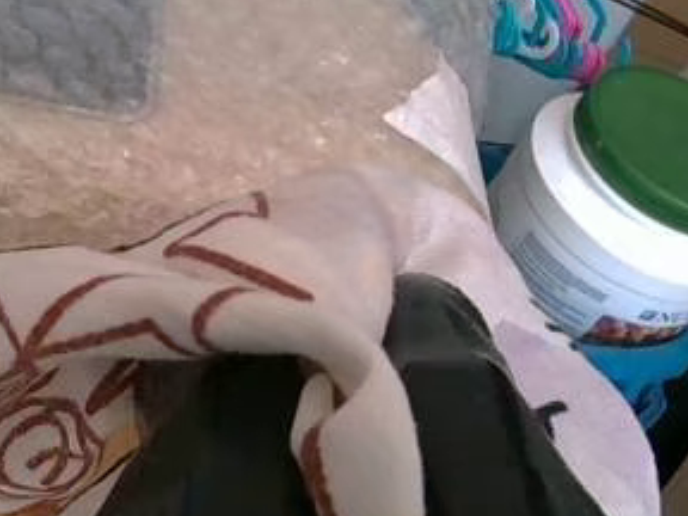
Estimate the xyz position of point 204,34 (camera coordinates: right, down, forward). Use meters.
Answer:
(-0.034, -0.055, 0.234)

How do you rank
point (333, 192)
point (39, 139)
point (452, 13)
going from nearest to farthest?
point (333, 192)
point (39, 139)
point (452, 13)

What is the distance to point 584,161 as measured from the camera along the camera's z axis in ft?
1.84

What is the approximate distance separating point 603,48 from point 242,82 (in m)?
0.49

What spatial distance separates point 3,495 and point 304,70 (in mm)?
168

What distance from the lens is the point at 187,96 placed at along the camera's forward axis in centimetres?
22.2

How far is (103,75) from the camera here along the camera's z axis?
0.21 m

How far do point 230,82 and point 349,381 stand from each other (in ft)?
0.57

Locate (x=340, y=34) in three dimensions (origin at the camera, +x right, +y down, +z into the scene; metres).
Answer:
(-0.001, -0.059, 0.256)

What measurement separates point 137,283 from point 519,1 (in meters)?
0.59

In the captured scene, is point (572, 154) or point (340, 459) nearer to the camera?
point (340, 459)

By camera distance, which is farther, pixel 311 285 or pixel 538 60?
pixel 538 60

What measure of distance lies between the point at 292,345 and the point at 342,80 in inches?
7.43

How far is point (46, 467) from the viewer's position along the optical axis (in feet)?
0.30

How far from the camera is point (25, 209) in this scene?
0.647 ft

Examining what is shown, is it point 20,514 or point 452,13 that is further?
point 452,13

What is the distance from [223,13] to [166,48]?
0.02 meters

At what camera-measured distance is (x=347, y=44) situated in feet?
0.84

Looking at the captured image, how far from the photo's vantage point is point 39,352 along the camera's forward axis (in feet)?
0.26

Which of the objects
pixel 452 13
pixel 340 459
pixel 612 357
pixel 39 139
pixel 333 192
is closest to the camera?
pixel 340 459

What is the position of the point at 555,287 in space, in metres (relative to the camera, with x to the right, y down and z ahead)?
(0.121, 0.017, 0.576)

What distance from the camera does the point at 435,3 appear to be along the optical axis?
284mm

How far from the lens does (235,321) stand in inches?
2.69
